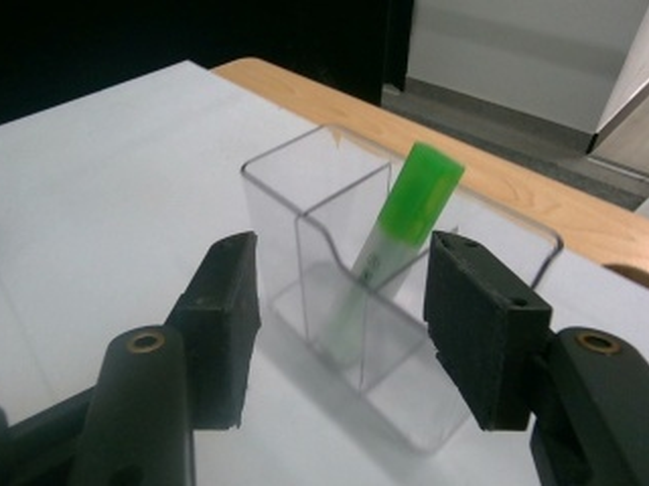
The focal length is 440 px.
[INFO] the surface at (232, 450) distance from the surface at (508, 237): 15.8 centimeters.
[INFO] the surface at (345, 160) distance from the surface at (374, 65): 125.8 centimeters.
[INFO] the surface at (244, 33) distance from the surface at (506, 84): 96.5 centimeters.
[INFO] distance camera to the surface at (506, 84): 163.0 centimeters.
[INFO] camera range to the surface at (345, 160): 24.3 centimeters.
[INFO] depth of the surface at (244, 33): 125.8 centimeters.
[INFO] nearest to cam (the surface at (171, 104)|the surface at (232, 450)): The surface at (232, 450).
